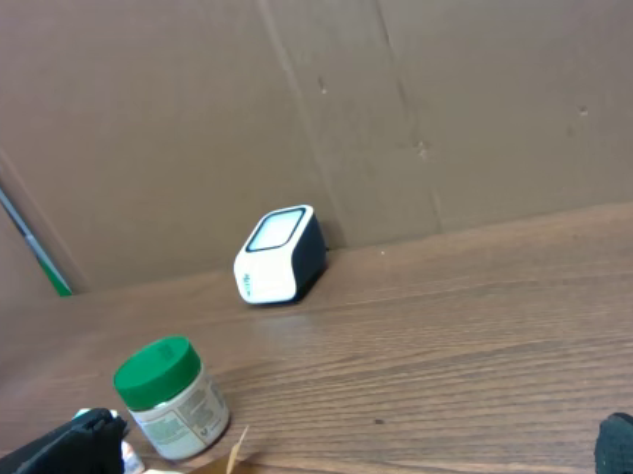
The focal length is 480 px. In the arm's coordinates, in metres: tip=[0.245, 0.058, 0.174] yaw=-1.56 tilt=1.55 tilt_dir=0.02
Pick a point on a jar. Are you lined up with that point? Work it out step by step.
Jar: pixel (163, 382)
Where the gripper would land if it went straight down: below the picture
Error right in the picture ≈ -0.208 m
Error up in the picture ≈ 0.216 m
Picture right, in the arm's axes = (cos(yaw), sin(yaw)) = (cos(-1.56), sin(-1.56)) = (0.011, -1.000)
Picture up, in the arm's axes = (-sin(yaw), cos(yaw)) = (1.000, 0.011)
Move = error right * picture right + error up * picture up = -0.208 * (0.011, -1.000) + 0.216 * (1.000, 0.011) = (0.214, 0.210) m
Goal = tip + move = (0.245, 0.058) + (0.214, 0.210) = (0.459, 0.268) m
Distance to move = sqrt(0.214^2 + 0.210^2) = 0.300 m
Lined up (within 0.02 m)? 0.300 >= 0.02, so no
